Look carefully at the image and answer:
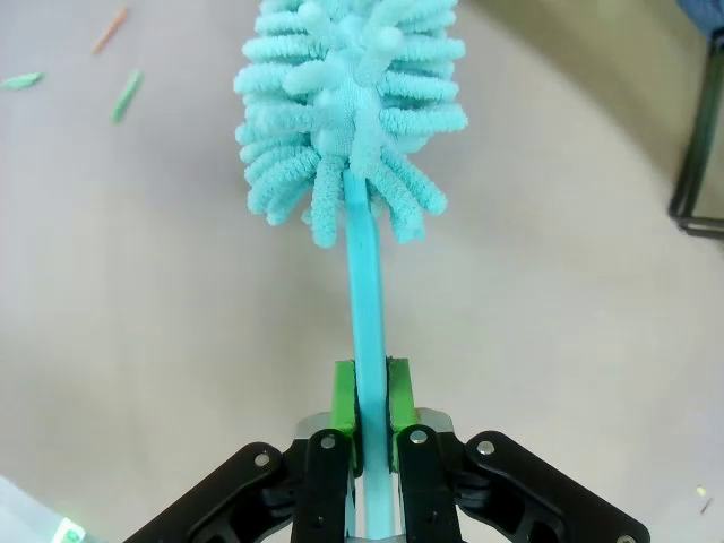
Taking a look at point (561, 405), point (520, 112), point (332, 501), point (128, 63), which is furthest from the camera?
point (561, 405)

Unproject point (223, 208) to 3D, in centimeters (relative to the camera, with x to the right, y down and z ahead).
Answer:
(-6.9, -3.4, 19.3)

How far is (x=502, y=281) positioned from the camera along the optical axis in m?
0.224

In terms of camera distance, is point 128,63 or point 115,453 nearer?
point 128,63

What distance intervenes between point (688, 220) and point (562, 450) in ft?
0.632

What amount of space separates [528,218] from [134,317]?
0.225 meters

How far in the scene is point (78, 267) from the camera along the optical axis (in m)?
0.185

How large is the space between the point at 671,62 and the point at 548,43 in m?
0.127

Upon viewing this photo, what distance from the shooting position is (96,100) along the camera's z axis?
17.0 centimetres

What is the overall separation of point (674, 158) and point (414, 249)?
215mm

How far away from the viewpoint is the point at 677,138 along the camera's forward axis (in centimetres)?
22.8

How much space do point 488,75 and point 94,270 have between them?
238mm

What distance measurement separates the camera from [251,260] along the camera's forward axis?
200 millimetres

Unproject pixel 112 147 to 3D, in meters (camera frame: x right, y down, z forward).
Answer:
(-0.129, -0.067, 0.177)

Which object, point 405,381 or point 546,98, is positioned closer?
point 405,381

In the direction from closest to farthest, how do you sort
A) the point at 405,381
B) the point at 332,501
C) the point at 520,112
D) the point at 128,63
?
the point at 332,501
the point at 405,381
the point at 128,63
the point at 520,112

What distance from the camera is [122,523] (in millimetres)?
218

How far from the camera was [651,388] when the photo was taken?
0.266 metres

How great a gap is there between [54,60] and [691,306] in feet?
1.553

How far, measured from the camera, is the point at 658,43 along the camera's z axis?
21.3 centimetres

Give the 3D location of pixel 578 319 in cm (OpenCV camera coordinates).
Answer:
(13.8, 2.7, 23.8)

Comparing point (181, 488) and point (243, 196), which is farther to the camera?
point (181, 488)

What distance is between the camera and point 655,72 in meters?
0.216
